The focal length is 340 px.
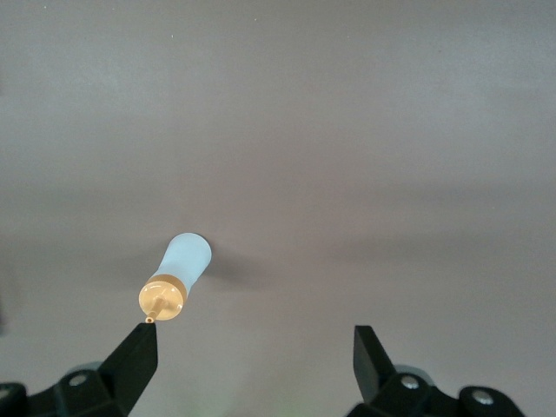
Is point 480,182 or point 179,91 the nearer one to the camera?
point 179,91

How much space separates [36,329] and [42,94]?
0.403m

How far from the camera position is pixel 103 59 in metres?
0.474

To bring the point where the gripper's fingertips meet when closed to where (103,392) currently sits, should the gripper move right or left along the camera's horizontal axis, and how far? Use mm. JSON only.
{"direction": "left", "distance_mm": 45}

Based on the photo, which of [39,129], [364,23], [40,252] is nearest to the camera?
[364,23]

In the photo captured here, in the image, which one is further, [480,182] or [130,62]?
[480,182]

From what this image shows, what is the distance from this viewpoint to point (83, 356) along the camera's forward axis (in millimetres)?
603

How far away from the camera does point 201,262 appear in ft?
1.619

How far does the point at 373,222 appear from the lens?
1.752ft

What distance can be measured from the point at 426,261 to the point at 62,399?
547 mm

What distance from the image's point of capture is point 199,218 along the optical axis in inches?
21.02

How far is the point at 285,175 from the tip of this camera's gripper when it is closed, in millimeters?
369

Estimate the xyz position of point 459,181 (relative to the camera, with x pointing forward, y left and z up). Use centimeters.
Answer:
(51.6, -27.6, 4.5)

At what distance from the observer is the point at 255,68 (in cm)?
47.5

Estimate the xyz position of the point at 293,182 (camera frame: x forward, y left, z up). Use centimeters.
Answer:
(51.8, -2.0, 4.3)

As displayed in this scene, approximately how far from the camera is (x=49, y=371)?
61.1 cm

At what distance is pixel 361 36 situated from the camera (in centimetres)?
46.4

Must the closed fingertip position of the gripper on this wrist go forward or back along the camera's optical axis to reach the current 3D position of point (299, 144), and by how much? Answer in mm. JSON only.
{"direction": "forward", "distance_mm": 339}

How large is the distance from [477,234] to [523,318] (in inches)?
7.30

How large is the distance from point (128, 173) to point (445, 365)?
2.094 ft

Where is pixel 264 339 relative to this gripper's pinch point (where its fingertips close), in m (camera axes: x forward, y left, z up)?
(0.428, 0.017, -0.168)

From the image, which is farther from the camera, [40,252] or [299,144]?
[40,252]

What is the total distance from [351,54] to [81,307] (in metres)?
0.599

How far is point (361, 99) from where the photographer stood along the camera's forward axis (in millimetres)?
486

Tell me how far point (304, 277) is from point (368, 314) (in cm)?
13.3

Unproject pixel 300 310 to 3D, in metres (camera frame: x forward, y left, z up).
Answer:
(0.576, -0.034, -0.172)

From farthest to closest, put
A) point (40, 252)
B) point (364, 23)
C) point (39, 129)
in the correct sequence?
point (40, 252)
point (39, 129)
point (364, 23)
